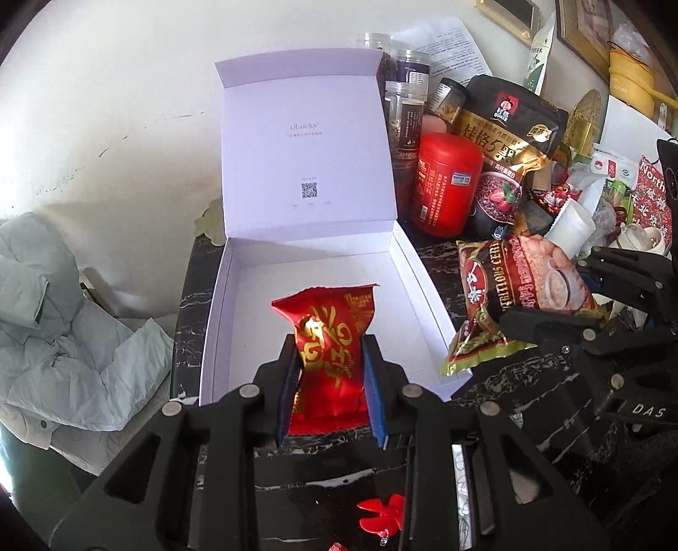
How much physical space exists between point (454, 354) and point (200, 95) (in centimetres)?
52.0

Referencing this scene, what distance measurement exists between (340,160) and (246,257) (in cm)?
17.8

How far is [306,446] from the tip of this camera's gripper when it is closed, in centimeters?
14.0

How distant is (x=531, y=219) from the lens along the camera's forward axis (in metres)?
0.354

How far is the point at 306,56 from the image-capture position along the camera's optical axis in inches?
10.06

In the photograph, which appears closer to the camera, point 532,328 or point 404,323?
point 532,328

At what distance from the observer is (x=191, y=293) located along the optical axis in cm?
32.4

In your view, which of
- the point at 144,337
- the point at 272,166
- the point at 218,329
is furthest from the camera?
the point at 144,337

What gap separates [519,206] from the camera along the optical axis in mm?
385

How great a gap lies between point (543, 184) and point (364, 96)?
37.7 cm

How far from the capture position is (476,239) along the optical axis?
399mm

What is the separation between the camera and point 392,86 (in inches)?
11.40

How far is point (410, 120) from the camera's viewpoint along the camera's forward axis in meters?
0.313

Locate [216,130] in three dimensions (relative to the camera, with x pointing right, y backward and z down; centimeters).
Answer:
(-21.3, -40.2, -26.3)

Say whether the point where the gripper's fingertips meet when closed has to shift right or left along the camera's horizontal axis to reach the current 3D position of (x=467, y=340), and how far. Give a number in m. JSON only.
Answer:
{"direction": "right", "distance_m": 0.071}

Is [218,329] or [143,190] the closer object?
[218,329]

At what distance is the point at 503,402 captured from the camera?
20.7 centimetres

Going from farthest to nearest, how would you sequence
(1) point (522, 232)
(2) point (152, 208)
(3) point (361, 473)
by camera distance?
(2) point (152, 208), (1) point (522, 232), (3) point (361, 473)

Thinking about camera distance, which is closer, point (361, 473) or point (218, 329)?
point (361, 473)

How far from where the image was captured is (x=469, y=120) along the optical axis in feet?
1.206

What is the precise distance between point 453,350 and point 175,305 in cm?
77.2

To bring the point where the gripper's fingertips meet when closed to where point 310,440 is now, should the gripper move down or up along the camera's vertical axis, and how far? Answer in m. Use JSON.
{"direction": "down", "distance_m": 0.117}

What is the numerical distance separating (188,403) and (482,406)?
26.7cm

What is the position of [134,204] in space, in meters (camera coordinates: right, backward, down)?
(-0.437, -0.445, -0.149)

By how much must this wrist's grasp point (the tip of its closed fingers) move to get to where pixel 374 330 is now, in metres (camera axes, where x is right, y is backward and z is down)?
(0.048, -0.149, 0.031)

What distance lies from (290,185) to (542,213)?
0.426 metres

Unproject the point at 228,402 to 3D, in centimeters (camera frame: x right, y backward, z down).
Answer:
(-3.2, -6.9, 4.1)
